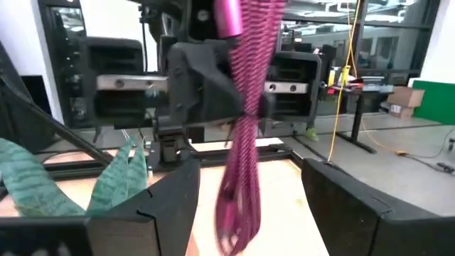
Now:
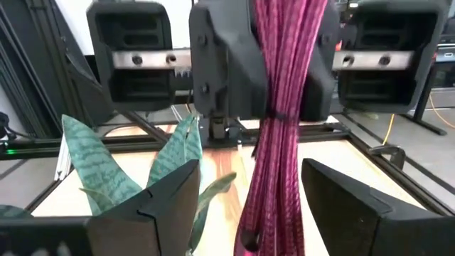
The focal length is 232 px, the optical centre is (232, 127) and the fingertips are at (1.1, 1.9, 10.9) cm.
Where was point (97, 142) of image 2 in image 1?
[35, 165]
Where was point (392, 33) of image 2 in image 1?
[295, 71]
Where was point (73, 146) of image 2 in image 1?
[8, 169]
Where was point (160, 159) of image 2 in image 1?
[103, 178]
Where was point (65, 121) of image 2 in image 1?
[0, 144]
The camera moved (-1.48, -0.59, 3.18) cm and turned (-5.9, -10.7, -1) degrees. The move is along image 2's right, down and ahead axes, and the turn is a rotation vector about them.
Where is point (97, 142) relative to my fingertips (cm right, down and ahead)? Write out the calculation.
In image 1: (35, 165)
Lens distortion: small
With the camera's turn undone = (35, 165) rotated by (5.9, 10.7, 1) degrees = (101, 135)
Shift in y = 135 − 142 = -7 px, too small to triangulate
Depth by eye ≈ 21.5 cm
Right of the camera ≈ -12.7 cm
Down from the camera ≈ 1.4 cm
Offset = (right, down, depth) − fingertips = (-12.7, 1.4, 21.5) − (1.1, 1.9, 10.9) = (-13.8, -0.5, 10.6) cm
Between the fingers? no
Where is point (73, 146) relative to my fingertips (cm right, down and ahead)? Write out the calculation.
In image 1: (8, 169)
Lens distortion: small
With the camera's turn undone = (8, 169) rotated by (5.9, 10.7, 1) degrees = (81, 138)
Shift in x = 81 − 73 = 8 px, too small to triangulate
Depth by eye ≈ 20.2 cm
Right of the camera ≈ -14.0 cm
Down from the camera ≈ 1.7 cm
Offset = (right, down, depth) − fingertips = (-14.0, 1.7, 20.2) − (1.1, 1.9, 10.9) = (-15.1, -0.2, 9.3) cm
Between the fingers? no
